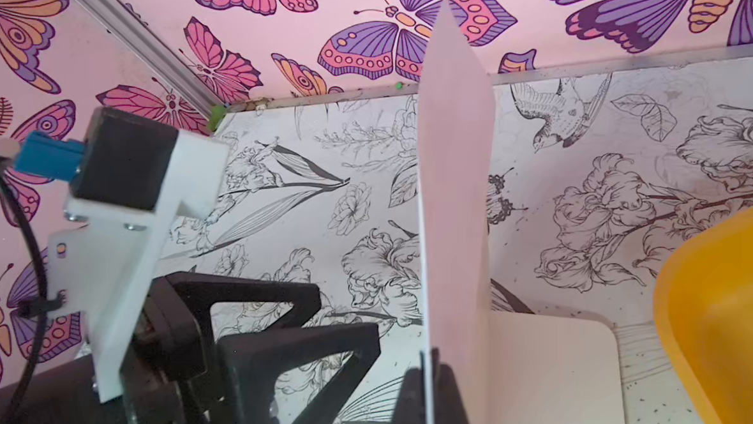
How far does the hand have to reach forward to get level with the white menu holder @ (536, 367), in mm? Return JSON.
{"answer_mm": 148}
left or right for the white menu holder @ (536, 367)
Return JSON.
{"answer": "right"}
